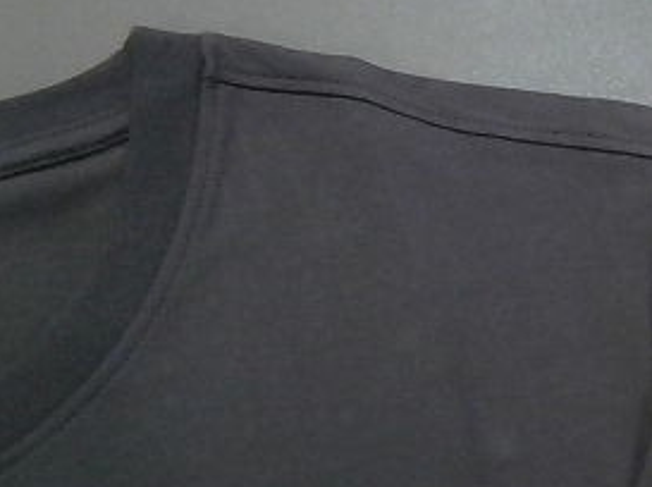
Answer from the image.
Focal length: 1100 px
Prompt: Can you measure point (161, 433) to point (275, 170)? Measure in inches. Tell me briefly.
Response: 2.8 inches or so.

Prompt: Report the depth value at point (529, 242). Measure in inches. Tell me briefly.
Response: Roughly 10.7 inches.

Prompt: Is point (275, 170) more distant from the camera than 6 inches? Return a boolean.
Response: True

Prompt: camera to point (531, 461) distance pls
Measure in inches. Tell me briefly.
Response: Roughly 9.8 inches.

Prompt: need distance point (144, 113) to point (37, 39)
Measure in inches. Tell me briefly.
Response: 1.6 inches or so.

Prompt: Estimate the distance between the camera and point (213, 461). Measure in inches. Tell me briefly.
Response: About 10.2 inches from the camera.

Prompt: Find the distance between point (161, 433) and the camera. Measure in inches. Tell me briefly.
Response: Close to 10.4 inches.

